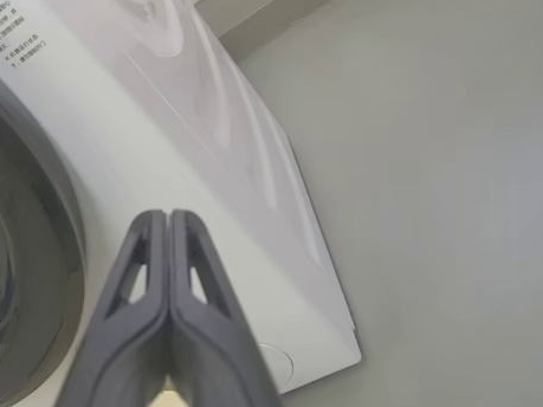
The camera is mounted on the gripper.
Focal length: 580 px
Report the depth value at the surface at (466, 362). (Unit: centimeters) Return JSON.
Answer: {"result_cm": 56.0}
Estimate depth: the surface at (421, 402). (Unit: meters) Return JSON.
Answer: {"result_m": 0.556}
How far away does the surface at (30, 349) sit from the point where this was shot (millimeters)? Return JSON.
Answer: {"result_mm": 458}
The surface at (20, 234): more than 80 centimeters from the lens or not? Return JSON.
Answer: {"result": false}
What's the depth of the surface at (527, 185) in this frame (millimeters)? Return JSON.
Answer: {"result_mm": 644}
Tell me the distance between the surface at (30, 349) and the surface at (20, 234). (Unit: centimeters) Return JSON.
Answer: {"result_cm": 12.4}
